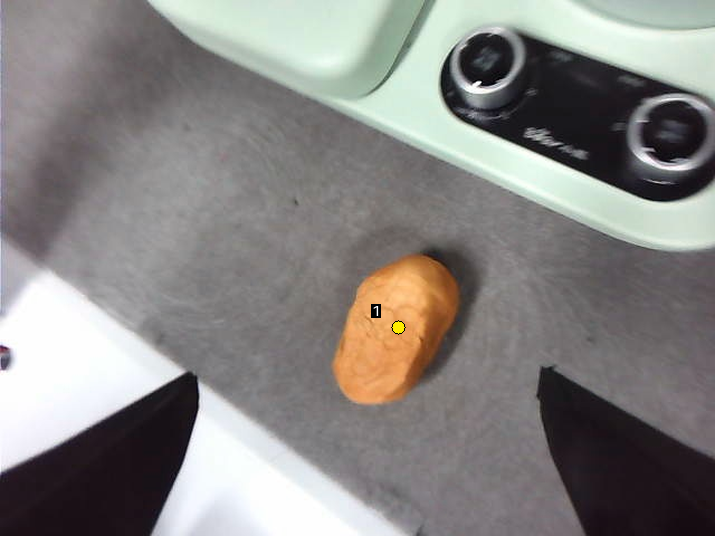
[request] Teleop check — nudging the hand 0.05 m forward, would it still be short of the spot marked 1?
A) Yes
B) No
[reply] A
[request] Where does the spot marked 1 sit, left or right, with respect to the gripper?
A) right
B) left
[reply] A
